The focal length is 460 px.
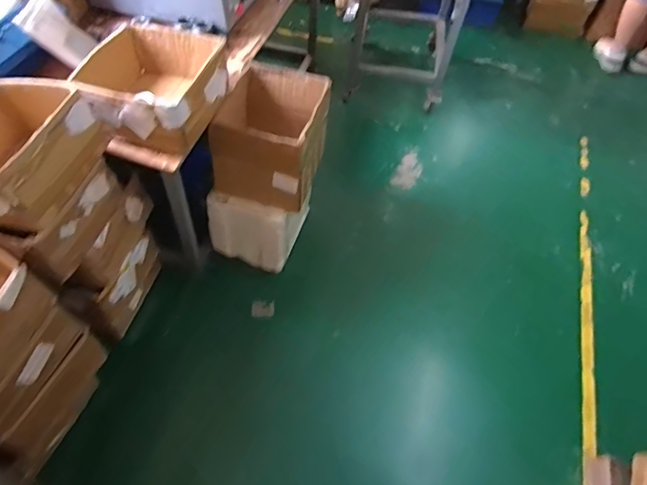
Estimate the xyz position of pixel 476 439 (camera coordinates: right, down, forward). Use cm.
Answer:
(58.8, 75.5, 198.9)

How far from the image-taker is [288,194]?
1445 mm

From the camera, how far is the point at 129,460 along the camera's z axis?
1.575m

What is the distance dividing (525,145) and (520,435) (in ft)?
4.082

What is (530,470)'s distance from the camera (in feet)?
5.660

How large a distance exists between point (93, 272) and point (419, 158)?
1.516 metres

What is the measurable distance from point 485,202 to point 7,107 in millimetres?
2056

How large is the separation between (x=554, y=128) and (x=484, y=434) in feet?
4.817

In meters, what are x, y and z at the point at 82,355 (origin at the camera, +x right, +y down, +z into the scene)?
(-0.650, 0.297, 1.228)

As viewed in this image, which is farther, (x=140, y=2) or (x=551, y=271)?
(x=551, y=271)

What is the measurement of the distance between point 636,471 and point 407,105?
1597 mm

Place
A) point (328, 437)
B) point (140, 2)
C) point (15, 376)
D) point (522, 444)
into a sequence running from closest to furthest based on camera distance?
point (15, 376) < point (140, 2) < point (522, 444) < point (328, 437)

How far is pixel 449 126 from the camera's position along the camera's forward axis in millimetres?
2297

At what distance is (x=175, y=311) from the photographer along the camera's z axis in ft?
5.598

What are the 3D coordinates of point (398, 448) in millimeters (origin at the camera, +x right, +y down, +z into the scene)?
(327, 915, 2267)

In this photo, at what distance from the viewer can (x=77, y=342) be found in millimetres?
1200

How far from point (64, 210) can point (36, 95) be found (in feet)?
1.024

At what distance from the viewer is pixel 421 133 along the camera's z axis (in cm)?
221.2

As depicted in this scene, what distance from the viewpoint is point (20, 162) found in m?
0.888

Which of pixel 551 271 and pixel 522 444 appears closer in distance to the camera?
pixel 522 444

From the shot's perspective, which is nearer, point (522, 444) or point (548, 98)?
point (522, 444)

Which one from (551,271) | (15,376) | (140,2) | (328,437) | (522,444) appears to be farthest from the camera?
(328,437)

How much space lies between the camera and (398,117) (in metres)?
2.232
